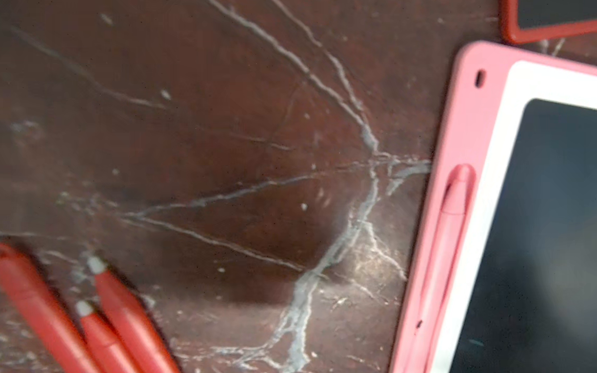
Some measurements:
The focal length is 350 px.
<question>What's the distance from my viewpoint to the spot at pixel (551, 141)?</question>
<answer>10.5 cm from the camera.</answer>
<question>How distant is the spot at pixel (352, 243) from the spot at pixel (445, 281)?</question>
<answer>3.7 cm or so.</answer>
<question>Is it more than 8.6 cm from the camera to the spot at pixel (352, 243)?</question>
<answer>yes</answer>
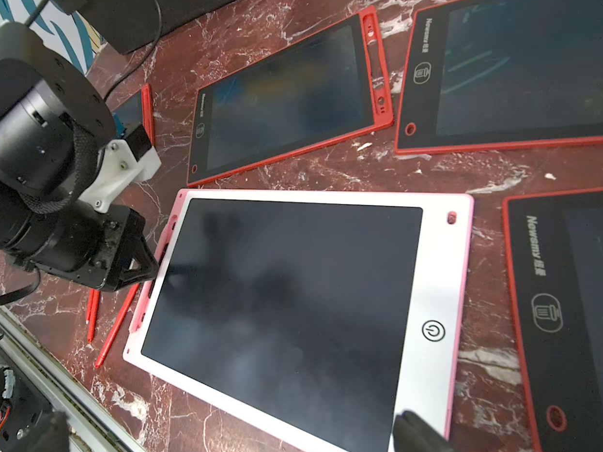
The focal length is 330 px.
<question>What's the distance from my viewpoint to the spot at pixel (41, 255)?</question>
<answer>19.9 cm from the camera.</answer>
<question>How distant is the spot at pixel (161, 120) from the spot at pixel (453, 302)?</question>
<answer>40.8 cm or so.</answer>
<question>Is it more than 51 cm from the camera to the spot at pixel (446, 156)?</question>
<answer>no</answer>
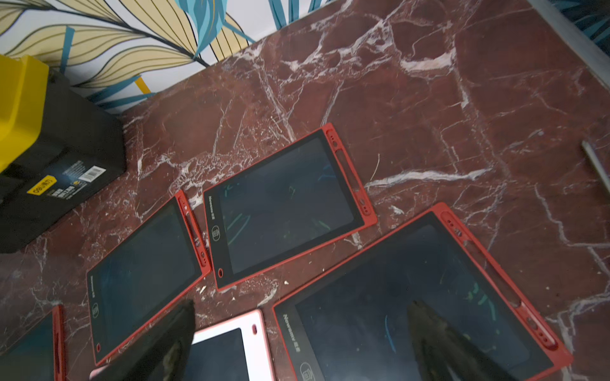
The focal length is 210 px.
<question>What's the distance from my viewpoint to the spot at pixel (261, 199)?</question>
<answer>30.3 cm from the camera.</answer>
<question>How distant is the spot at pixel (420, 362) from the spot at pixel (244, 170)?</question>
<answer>29.0 cm or so.</answer>
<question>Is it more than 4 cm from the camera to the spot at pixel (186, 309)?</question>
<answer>yes</answer>
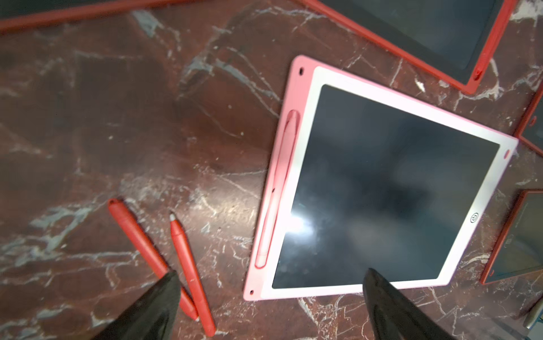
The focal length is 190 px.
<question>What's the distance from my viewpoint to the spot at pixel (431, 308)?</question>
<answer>27.3 cm from the camera.</answer>
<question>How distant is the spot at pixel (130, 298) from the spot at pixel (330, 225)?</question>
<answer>16.7 cm or so.</answer>
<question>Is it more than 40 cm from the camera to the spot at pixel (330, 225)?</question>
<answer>no</answer>
